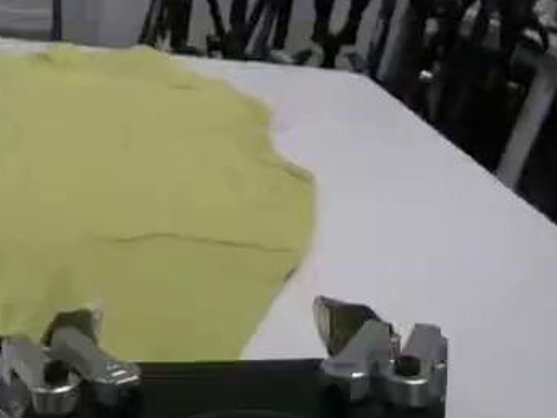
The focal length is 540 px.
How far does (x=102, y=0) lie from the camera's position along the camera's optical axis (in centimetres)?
152.4

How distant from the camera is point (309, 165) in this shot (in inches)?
18.07

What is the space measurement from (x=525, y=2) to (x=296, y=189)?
1.157m

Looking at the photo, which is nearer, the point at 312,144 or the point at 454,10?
the point at 312,144

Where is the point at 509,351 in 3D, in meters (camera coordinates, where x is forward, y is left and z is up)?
(0.296, -0.118, -0.073)

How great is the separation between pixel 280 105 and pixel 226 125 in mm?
111

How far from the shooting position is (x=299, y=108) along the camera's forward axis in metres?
0.589

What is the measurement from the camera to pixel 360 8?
145.8cm

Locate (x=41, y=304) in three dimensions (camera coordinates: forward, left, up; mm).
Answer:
(245, 114, -46)

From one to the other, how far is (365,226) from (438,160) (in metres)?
0.177

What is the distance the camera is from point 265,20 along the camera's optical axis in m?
1.290

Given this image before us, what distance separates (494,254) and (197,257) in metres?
0.208

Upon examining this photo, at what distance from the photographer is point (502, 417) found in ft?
0.830

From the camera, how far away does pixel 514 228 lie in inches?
16.89

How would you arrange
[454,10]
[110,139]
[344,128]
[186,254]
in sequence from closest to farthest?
[186,254] < [110,139] < [344,128] < [454,10]

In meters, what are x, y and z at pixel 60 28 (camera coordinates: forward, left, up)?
(0.950, 0.408, 0.339)

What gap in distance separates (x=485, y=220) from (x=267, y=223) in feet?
0.587

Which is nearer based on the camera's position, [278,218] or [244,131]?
[278,218]

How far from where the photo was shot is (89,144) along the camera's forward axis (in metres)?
0.408

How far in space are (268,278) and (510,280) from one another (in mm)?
161

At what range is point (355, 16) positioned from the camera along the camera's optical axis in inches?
58.30

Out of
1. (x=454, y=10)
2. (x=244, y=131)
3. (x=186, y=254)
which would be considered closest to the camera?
(x=186, y=254)

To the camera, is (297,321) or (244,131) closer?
(297,321)
